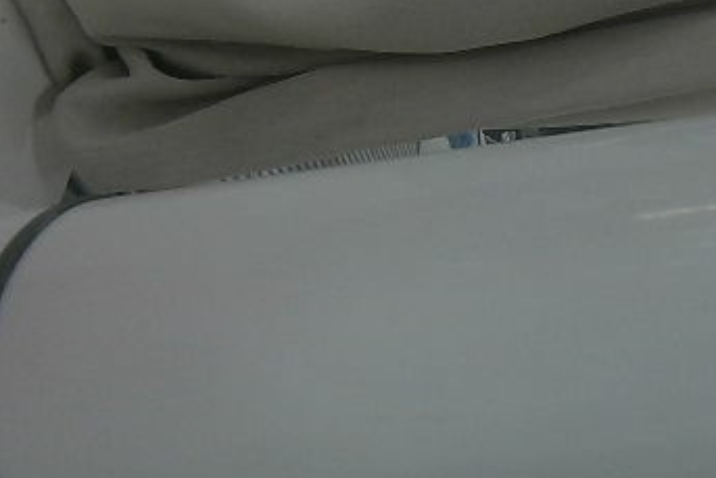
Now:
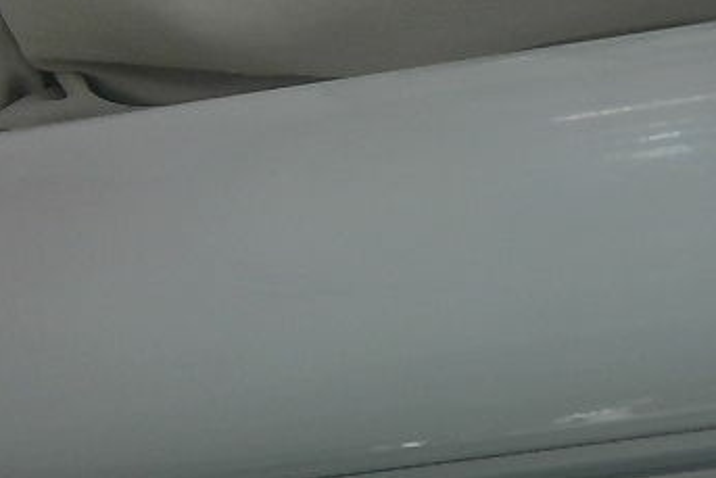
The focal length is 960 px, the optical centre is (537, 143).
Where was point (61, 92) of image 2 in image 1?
[124, 68]
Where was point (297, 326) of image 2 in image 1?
[404, 428]
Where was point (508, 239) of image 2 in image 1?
[622, 345]
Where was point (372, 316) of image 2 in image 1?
[481, 420]
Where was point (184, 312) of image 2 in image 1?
[290, 412]
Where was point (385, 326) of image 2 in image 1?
[494, 430]
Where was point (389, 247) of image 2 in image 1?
[498, 350]
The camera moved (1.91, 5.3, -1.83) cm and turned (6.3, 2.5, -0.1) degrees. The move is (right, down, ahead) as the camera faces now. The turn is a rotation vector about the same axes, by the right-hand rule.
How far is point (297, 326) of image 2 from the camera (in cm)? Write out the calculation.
Match in image 1: (404, 428)
Lens distortion: small
With the camera's turn undone = (404, 428) rotated by (-6.3, -2.5, 0.1) degrees = (354, 550)
Shift in y = 550 - 326 = 224 px
Pixels from centre = 550 - 143 = 407 px
Depth = (focal length * move down - pixels from centre * move ahead) / shift = (960 * 5.3 - 407 * (-1.83)) / 224 = (5088 - (-744.81)) / 224 = 5832.81 / 224 = 26.0 cm
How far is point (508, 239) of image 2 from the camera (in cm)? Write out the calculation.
Match in image 1: (622, 345)
Lens distortion: small
With the camera's turn undone = (622, 345) rotated by (-6.3, -2.5, 0.1) degrees = (581, 458)
Shift in y = 458 - 239 = 219 px
Pixels from centre = 458 - 143 = 315 px
Depth = (focal length * move down - pixels from centre * move ahead) / shift = (960 * 5.3 - 315 * (-1.83)) / 219 = (5088 - (-576.45)) / 219 = 5664.45 / 219 = 25.9 cm
